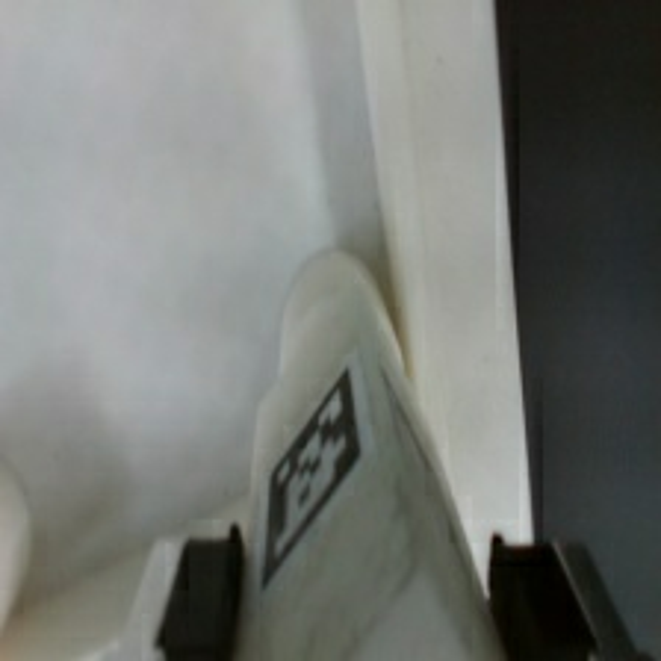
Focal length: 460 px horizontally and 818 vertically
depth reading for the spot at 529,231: 6 inches.
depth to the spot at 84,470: 6 inches.
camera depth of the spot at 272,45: 5 inches.
